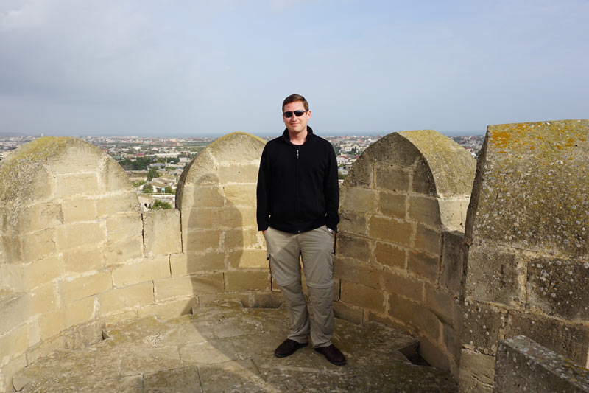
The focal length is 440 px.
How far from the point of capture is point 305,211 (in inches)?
137

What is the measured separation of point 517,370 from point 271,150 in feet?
8.12

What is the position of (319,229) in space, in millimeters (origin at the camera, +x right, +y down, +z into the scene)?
(198, 266, 3561)

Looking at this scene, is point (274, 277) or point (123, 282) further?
point (123, 282)

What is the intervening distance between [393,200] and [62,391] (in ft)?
9.99

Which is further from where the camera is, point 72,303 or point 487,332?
point 72,303

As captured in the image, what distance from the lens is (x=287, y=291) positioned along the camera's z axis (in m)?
3.73

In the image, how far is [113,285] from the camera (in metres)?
4.35

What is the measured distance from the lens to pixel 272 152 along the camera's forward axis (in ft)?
11.6

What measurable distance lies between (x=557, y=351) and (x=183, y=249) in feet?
11.6

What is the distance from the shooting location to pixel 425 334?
12.8 ft

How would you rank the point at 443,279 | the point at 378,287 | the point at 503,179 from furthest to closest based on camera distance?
the point at 378,287, the point at 443,279, the point at 503,179

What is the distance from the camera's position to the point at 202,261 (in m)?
4.78

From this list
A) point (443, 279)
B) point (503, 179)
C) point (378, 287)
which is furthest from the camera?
point (378, 287)

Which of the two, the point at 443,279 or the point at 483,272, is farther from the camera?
the point at 443,279

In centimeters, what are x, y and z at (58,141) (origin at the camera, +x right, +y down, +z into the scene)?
(-209, -49, 393)

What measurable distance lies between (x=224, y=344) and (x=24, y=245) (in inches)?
72.3

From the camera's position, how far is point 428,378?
3.31 m

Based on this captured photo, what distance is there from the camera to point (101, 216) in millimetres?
4180

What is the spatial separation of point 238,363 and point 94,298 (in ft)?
5.31

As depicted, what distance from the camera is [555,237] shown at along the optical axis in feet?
6.68

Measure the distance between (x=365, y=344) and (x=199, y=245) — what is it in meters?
1.99

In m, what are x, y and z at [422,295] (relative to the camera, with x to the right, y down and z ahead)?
(1.13, 0.87, 3.90)
